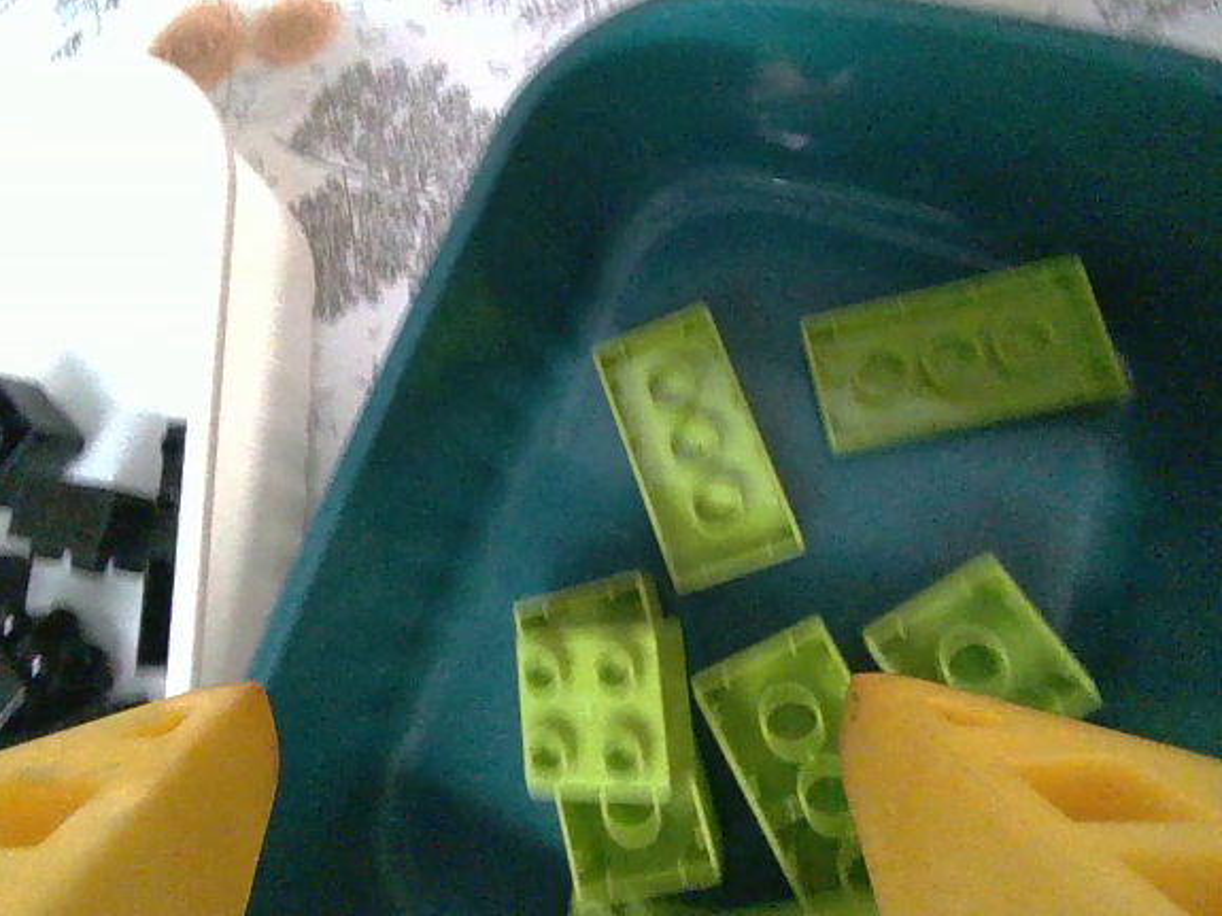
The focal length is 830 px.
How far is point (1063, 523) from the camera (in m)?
0.19
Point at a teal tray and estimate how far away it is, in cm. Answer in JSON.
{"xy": [766, 151], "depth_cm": 21.1}
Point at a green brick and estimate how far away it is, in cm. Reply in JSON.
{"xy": [770, 702], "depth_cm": 17.7}
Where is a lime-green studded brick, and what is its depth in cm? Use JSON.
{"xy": [1012, 343], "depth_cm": 19.0}
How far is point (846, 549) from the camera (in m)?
0.20
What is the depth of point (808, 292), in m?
0.22
